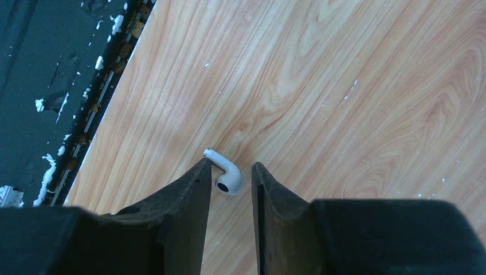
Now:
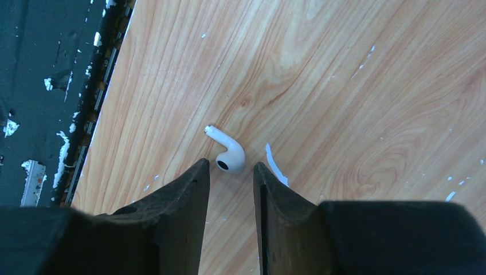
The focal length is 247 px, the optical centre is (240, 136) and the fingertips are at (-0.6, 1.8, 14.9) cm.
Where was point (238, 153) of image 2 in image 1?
[235, 176]
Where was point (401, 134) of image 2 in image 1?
[379, 156]
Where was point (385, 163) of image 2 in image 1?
[367, 183]
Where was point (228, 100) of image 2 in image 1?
[227, 125]
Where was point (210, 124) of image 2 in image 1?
[208, 147]
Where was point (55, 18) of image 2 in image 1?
[56, 40]
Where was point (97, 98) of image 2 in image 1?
[88, 120]
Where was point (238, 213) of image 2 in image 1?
[232, 236]
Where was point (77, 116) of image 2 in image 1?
[68, 138]
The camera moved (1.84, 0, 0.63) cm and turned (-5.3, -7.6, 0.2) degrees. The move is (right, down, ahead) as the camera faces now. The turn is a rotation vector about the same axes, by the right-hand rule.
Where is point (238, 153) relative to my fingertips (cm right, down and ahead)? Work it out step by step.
Same point in image 1: (235, 176)
Lens distortion: small
With the camera's turn undone = (235, 176) rotated by (5.3, 7.6, -0.2) degrees = (268, 153)
Shift in x = 268 − 238 = 30 px
Pixels from centre = 268 − 240 = 28 px
Depth = (focal length × move right − pixels from centre × move ahead) / shift = (247 × 1.84 − 28 × 0.63) / 30 = (454.48 − 17.64) / 30 = 436.84 / 30 = 14.6 cm
Right of the camera = (x − centre x) × depth / focal length = (238 − 240) × 14.6 / 247 = -0.1 cm
Down from the camera = (y − centre y) × depth / focal length = (153 − 136) × 14.6 / 247 = 1.0 cm
Offset = (right, down, depth) − fingertips = (-0.1, 1.0, 14.6) − (-0.6, 1.8, 14.9) = (0.5, -0.8, -0.3) cm
Between the fingers? yes
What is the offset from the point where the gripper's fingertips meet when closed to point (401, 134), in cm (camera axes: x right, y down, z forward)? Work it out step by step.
Same point in image 1: (379, 156)
Lens distortion: small
With the camera's turn undone = (379, 156) rotated by (5.3, 7.6, -0.2) degrees = (425, 133)
Shift in x = 425 − 401 = 24 px
Pixels from centre = 425 − 240 = 185 px
Depth = (focal length × move right − pixels from centre × move ahead) / shift = (247 × 1.84 − 185 × 0.63) / 24 = (454.48 − 116.55) / 24 = 337.93 / 24 = 14.1 cm
Right of the camera = (x − centre x) × depth / focal length = (401 − 240) × 14.1 / 247 = 9.2 cm
Down from the camera = (y − centre y) × depth / focal length = (134 − 136) × 14.1 / 247 = -0.1 cm
Offset = (right, down, depth) − fingertips = (9.2, -0.1, 14.1) − (-0.6, 1.8, 14.9) = (9.8, -1.9, -0.8) cm
Between the fingers? no
